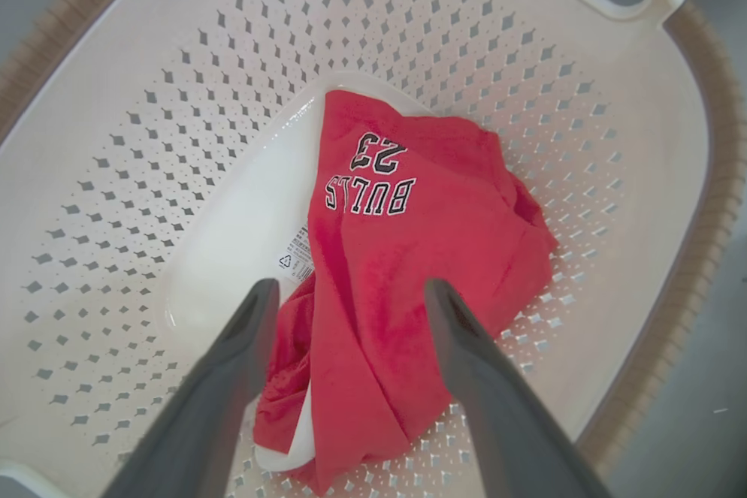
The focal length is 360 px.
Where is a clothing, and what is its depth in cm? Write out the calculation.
Position in the image: (422, 212)
Opposite edges: (377, 459), (453, 118)
Apparent size = √((453 - 377)² + (459 - 118)²) = 349 px
Actual size ≈ 21.4 cm
Distance = focal length × actual size / apparent size = 360 × 21.4 / 349 = 22.1 cm
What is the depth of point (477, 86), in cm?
21.7
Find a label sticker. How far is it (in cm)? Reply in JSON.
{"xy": [295, 264], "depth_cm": 27.1}
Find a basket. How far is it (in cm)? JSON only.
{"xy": [105, 216], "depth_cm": 19.2}
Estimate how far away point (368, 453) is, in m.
0.198
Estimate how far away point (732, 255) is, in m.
0.306
